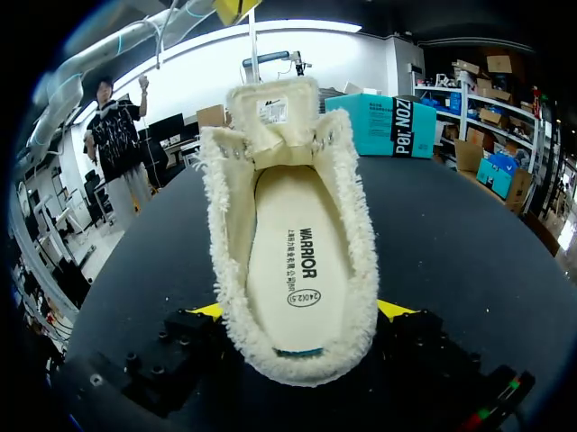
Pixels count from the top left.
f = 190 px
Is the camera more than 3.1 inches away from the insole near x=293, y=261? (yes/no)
yes
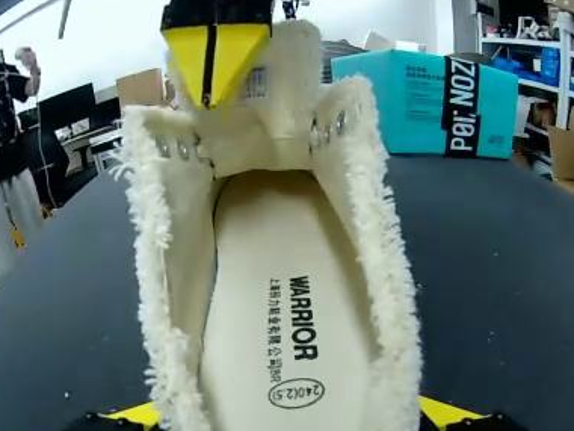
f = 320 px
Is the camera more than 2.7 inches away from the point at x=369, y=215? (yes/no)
yes
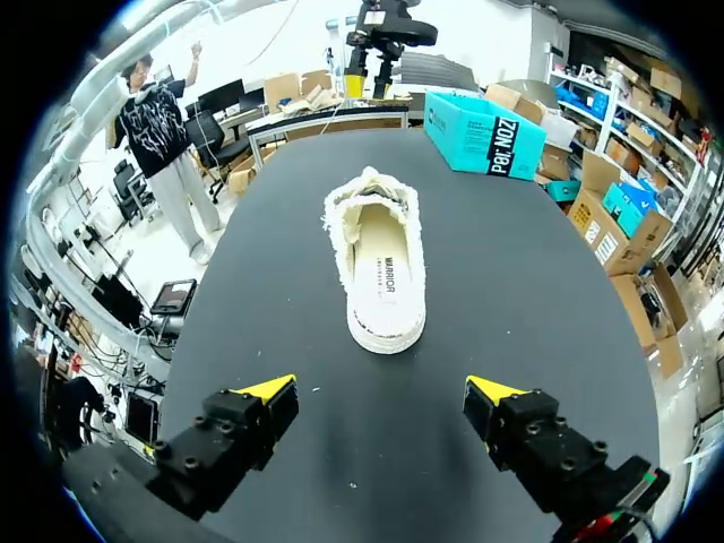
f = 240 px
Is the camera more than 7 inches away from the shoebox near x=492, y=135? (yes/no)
yes
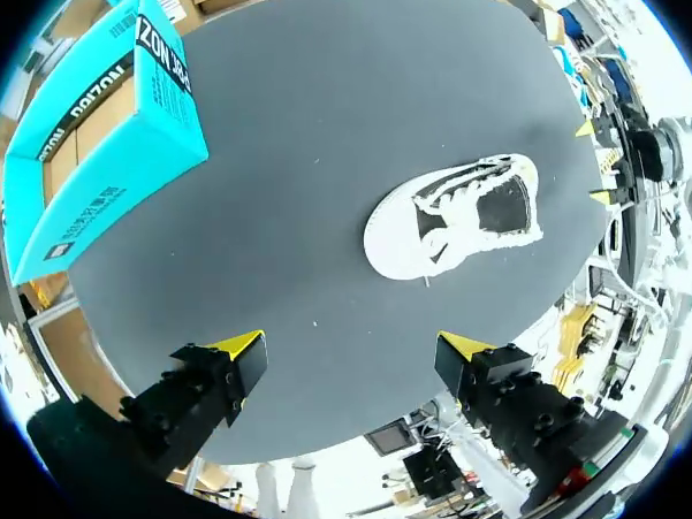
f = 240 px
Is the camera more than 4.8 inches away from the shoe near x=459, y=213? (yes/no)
yes
